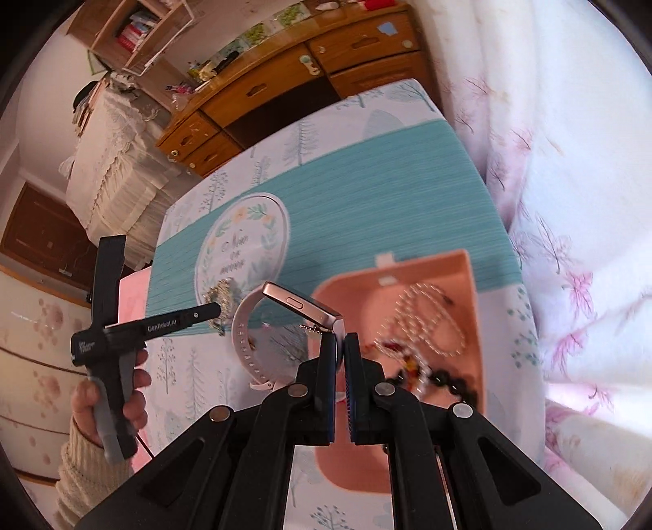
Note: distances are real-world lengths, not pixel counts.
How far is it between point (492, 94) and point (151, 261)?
219.9 centimetres

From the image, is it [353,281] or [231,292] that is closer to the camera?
[353,281]

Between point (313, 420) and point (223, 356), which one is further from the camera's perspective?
point (223, 356)

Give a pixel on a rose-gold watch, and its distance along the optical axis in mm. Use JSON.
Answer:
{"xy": [300, 305], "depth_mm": 131}

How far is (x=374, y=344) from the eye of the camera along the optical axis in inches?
8.25

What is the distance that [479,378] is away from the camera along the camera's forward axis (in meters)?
0.135

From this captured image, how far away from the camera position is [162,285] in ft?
1.419

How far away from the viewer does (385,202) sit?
0.253 m

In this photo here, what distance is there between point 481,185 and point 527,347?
0.161 meters

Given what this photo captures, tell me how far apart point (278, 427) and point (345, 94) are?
942mm

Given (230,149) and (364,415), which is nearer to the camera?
(364,415)

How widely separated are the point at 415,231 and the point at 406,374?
13.1 cm

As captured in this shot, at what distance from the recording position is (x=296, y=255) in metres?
0.285

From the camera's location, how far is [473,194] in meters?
0.211

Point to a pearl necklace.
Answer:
(432, 318)

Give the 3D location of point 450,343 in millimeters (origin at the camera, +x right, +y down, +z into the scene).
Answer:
(93, 51, 183)

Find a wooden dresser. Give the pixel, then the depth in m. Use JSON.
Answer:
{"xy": [285, 81], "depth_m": 0.642}

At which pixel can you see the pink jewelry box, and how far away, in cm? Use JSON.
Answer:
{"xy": [472, 285], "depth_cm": 14.7}

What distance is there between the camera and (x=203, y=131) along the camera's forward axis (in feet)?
2.634

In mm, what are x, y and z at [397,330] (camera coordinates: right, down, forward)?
(52, 42, 206)

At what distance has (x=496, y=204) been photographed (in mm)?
470
